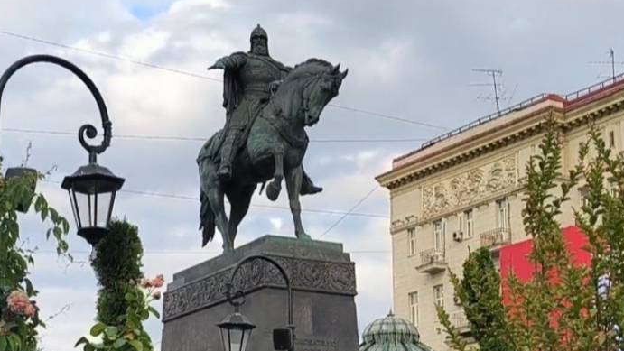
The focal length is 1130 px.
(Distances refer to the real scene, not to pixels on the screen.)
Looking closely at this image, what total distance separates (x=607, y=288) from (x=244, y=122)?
6.59 meters

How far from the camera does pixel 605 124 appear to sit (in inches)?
1884

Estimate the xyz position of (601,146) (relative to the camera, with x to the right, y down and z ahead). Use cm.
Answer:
(203, -20, 798)

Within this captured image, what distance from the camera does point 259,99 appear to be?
541 inches

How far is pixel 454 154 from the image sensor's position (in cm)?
5649

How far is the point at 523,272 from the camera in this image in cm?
2814

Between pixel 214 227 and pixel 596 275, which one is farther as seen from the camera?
pixel 214 227

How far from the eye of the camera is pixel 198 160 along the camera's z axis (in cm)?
1476

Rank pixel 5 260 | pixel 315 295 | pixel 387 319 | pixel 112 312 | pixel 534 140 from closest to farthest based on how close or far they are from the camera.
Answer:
pixel 5 260 → pixel 315 295 → pixel 112 312 → pixel 387 319 → pixel 534 140

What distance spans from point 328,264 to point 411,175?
46.8m

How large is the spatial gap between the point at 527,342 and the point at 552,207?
3.43 feet

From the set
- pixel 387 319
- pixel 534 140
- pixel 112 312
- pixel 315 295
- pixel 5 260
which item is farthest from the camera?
pixel 534 140

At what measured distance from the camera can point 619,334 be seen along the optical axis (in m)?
7.92

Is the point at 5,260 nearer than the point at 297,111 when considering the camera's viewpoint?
Yes

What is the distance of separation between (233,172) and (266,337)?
2.36 metres

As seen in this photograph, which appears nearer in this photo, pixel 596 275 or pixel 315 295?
pixel 596 275

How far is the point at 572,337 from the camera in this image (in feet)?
26.3

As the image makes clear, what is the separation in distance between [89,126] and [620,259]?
13.0ft

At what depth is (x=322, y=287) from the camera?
13096mm

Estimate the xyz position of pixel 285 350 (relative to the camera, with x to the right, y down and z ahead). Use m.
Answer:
(-0.29, 1.91, 12.29)

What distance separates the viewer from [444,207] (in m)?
57.6

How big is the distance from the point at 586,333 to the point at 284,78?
6762 mm

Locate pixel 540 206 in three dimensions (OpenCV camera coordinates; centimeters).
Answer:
(169, 23, 842)
